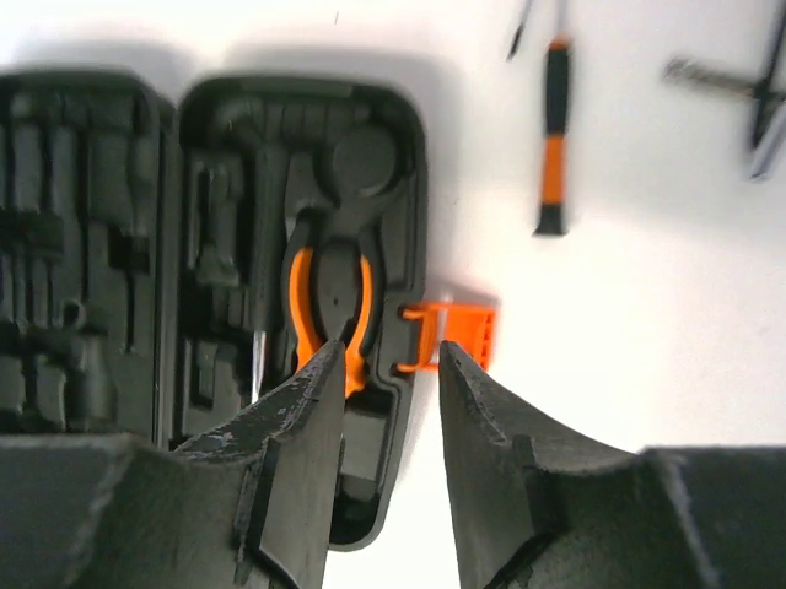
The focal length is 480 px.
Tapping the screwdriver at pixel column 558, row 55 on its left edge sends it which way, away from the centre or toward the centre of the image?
Away from the centre
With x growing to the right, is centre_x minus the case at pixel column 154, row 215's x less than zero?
No
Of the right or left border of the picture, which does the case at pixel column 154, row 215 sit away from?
Right
